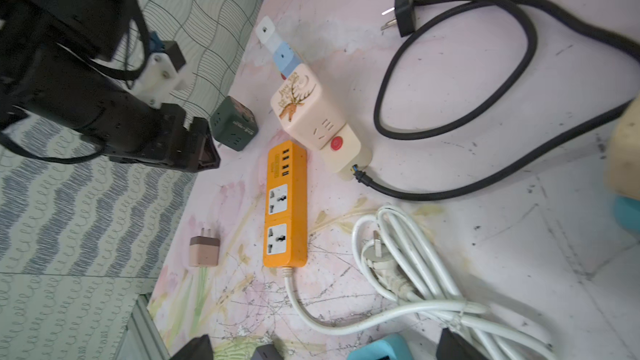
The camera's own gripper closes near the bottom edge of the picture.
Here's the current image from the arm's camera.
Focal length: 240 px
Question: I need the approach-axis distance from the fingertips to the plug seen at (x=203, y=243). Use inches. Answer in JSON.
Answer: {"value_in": 10.7}

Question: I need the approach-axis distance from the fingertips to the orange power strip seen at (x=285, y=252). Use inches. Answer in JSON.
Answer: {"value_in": 7.0}

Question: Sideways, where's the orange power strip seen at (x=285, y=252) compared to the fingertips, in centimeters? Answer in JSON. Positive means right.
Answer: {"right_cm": -4.5}

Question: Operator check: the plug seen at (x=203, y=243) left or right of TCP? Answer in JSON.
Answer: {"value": "left"}

